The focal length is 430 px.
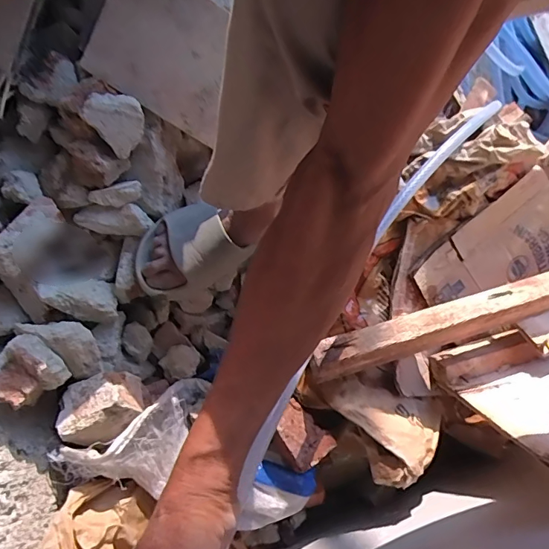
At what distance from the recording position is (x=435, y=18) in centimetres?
20.0

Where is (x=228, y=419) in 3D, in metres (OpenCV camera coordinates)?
(-0.030, 0.096, 0.287)

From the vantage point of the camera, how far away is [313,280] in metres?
0.296

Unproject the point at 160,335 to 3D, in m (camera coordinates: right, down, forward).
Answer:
(-0.177, 0.095, 0.673)

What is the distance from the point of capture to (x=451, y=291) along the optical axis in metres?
0.722

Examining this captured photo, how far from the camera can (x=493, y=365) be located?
700mm

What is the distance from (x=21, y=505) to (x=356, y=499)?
513 millimetres

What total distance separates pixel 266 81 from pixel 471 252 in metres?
0.539

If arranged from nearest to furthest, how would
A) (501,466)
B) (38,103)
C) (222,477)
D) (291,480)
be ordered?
(222,477)
(38,103)
(291,480)
(501,466)

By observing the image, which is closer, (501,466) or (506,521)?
(506,521)

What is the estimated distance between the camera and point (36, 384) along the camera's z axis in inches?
21.43

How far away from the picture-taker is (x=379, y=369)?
0.654 m

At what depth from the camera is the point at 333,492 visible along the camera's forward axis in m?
0.782

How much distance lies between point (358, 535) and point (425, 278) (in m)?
0.392

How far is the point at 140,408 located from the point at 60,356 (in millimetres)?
124

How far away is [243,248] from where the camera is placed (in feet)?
2.035

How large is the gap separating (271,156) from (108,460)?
1.387 feet

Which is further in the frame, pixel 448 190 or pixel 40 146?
pixel 448 190

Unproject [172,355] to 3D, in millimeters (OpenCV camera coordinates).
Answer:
(-155, 123, 656)

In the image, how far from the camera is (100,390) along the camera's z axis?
0.562 meters

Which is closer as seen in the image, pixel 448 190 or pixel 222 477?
pixel 222 477

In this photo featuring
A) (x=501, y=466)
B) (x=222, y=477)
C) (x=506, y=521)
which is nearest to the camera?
(x=222, y=477)

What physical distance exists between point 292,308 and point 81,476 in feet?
1.450
